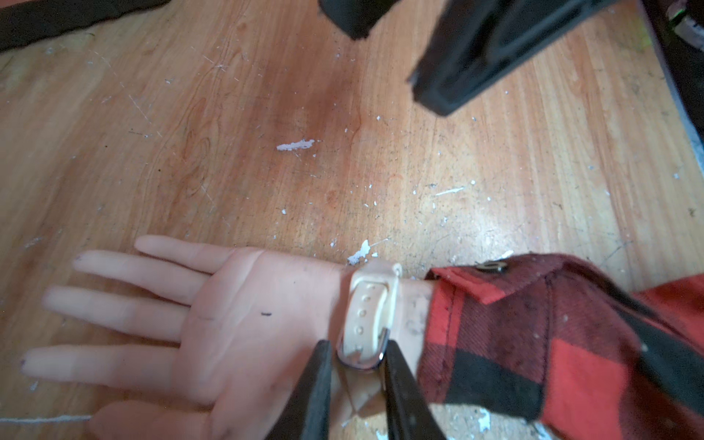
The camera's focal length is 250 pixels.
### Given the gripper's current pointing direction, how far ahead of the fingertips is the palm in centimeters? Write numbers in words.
Two centimetres

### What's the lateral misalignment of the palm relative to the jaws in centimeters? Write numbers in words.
Left by five centimetres

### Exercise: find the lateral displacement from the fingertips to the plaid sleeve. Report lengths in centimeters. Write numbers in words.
Right by seven centimetres

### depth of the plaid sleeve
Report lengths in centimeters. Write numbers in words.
Nine centimetres

